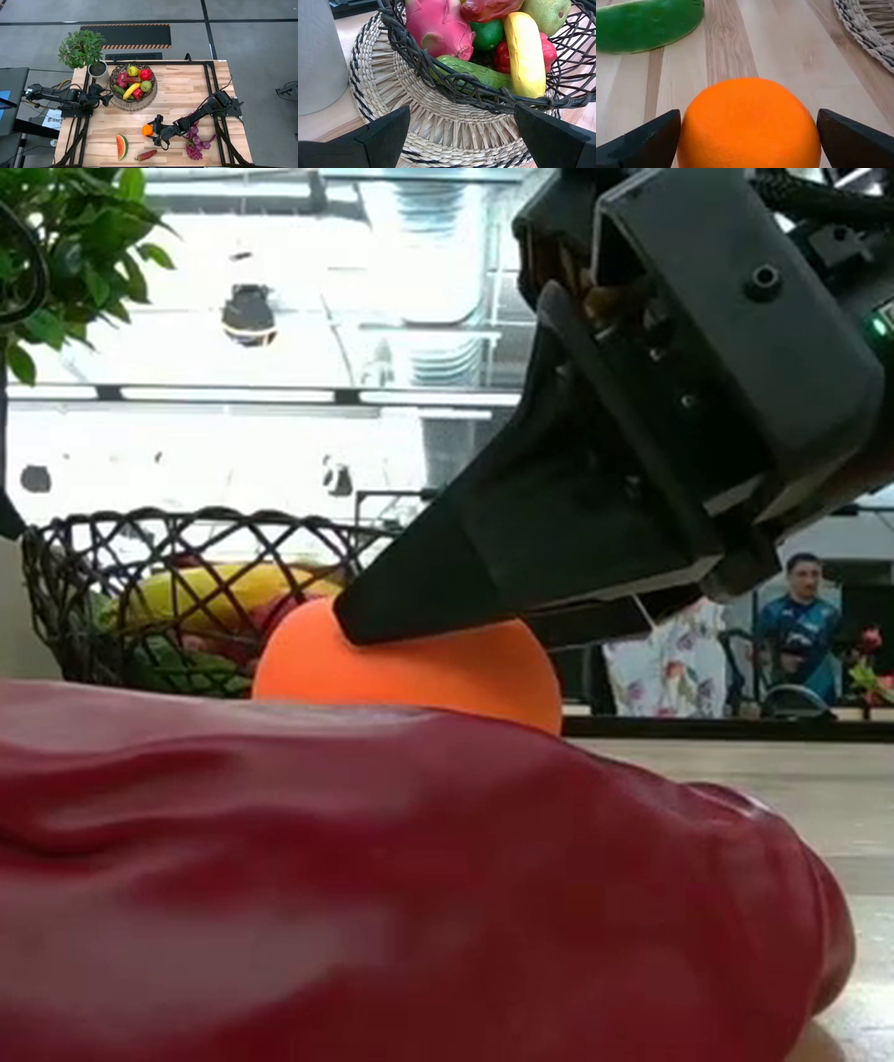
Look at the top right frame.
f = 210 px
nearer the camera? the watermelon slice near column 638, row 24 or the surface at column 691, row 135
I'd say the surface at column 691, row 135.
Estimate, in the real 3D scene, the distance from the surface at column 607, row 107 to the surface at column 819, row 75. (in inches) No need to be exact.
7 in or so.
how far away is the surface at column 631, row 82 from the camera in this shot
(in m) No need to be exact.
Roughly 0.18 m.
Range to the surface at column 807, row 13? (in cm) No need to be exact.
Depth: 26 cm.
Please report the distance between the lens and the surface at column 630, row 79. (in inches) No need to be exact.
Approximately 7 in.
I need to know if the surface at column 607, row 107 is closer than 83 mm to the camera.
nope
